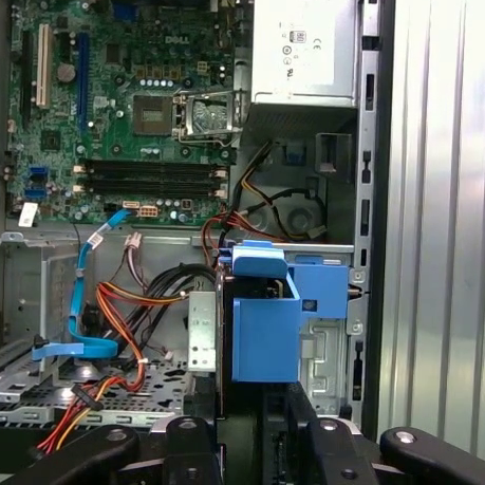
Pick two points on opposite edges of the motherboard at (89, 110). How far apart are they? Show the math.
Actual size ≈ 23.3 cm
Opposite edges: (9, 107), (226, 116)
Apparent size = sqrt((226 - 9)^2 + (116 - 107)^2) = 217 px
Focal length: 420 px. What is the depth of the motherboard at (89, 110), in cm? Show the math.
Depth = focal length * actual size / apparent size = 420 * 23.3 / 217 = 45.1 cm
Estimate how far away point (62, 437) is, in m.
0.29
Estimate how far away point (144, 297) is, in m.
0.39
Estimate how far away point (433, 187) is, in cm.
47.3
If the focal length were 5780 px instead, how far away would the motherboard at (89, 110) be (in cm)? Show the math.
Depth = focal length * actual size / apparent size = 5780 * 23.3 / 217 = 620.6 cm
